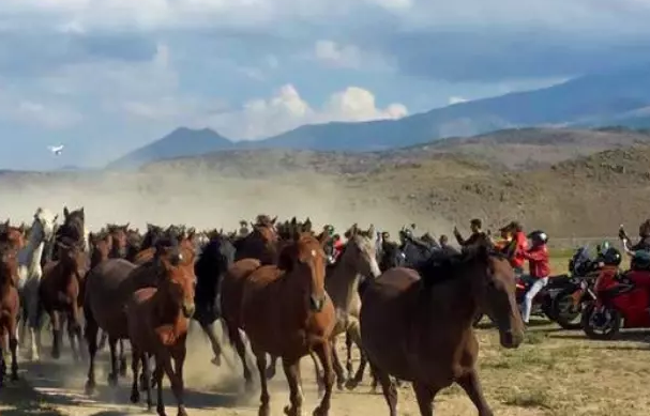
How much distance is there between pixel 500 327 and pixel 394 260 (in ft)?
30.7

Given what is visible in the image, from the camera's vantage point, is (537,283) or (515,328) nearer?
(515,328)

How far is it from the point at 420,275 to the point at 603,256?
1305 centimetres

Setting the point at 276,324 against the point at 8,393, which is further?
the point at 8,393

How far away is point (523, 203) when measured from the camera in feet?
263

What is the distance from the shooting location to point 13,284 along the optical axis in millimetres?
14939

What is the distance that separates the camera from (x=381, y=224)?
72.7 metres

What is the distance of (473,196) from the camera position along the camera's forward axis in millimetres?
81851

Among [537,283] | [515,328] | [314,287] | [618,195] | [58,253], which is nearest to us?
[515,328]

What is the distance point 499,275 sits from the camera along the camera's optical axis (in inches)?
354

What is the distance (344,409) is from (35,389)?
4927mm

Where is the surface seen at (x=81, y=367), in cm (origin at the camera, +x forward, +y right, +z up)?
(1721, -430, -284)

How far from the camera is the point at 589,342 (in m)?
19.5

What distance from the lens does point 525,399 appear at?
44.5ft

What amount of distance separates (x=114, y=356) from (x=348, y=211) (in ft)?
208

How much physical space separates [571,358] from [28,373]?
9.21m

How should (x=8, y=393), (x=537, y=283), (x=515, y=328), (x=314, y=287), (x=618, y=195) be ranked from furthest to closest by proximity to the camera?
(x=618, y=195) → (x=537, y=283) → (x=8, y=393) → (x=314, y=287) → (x=515, y=328)

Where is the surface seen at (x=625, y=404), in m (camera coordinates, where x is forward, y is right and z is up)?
(13.21, 3.81, -2.52)

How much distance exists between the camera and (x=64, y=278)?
54.7 feet

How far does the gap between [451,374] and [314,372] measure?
781 centimetres

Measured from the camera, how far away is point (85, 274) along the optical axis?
1679cm

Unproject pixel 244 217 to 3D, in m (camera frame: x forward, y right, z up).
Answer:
(75.74, -6.17, -0.75)

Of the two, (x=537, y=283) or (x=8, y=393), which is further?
(x=537, y=283)
